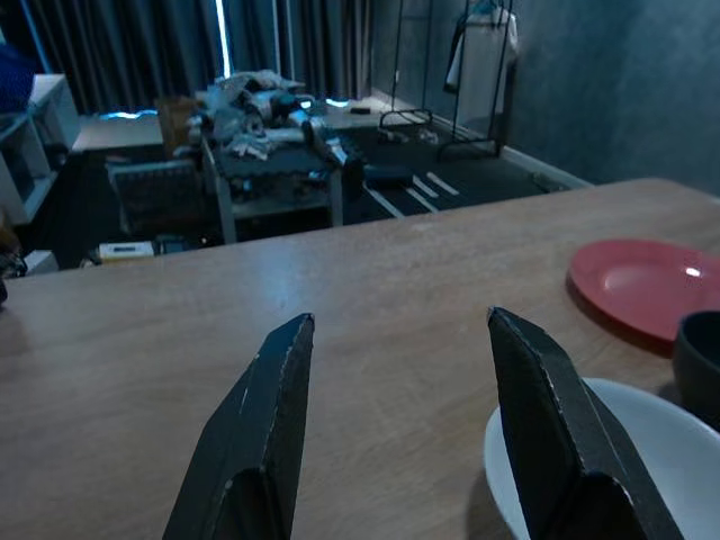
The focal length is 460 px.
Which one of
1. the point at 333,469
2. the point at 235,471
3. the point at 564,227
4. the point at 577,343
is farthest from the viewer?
the point at 564,227

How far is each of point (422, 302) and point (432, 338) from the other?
0.054 meters

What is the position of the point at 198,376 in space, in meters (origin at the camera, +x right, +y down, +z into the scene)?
(-0.119, 0.079, 0.341)

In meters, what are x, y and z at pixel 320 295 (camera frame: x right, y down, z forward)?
(-0.038, 0.024, 0.431)

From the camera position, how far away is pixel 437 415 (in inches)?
12.11

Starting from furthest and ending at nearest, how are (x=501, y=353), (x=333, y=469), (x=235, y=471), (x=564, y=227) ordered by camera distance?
1. (x=564, y=227)
2. (x=333, y=469)
3. (x=501, y=353)
4. (x=235, y=471)

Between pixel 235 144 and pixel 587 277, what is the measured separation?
145.2 cm

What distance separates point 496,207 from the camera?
0.626 metres

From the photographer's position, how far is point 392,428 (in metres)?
0.299

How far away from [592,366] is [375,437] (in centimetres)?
18.7

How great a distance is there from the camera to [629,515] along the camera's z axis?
0.206ft

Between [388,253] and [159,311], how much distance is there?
0.234m

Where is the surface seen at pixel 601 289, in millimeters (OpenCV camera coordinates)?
(233, 20, 446)

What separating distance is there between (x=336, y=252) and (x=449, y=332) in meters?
0.167

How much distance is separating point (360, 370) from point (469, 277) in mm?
177

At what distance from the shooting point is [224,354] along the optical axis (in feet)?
1.183

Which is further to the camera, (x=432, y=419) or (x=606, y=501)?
(x=432, y=419)

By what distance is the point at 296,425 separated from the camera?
81 millimetres

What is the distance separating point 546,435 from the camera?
74 mm

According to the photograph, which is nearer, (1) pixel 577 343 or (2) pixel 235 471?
(2) pixel 235 471

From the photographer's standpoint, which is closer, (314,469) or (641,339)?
(314,469)

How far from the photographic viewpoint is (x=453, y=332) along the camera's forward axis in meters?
0.387

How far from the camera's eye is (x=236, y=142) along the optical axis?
1.675m
